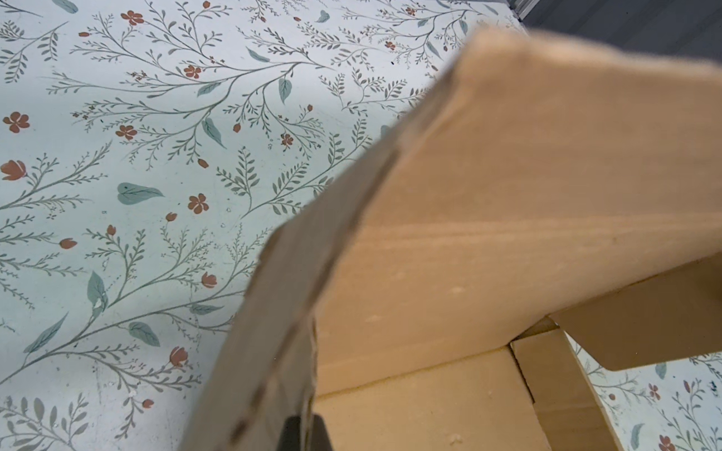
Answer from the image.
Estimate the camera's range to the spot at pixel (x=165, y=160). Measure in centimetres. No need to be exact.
28 centimetres
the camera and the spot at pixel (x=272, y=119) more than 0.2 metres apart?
yep
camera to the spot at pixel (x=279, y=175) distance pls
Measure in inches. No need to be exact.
13 inches
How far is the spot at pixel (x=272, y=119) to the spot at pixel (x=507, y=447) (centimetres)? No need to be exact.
32 centimetres
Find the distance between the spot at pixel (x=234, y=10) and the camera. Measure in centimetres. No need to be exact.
39 centimetres
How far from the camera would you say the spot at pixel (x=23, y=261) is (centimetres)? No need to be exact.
21 centimetres
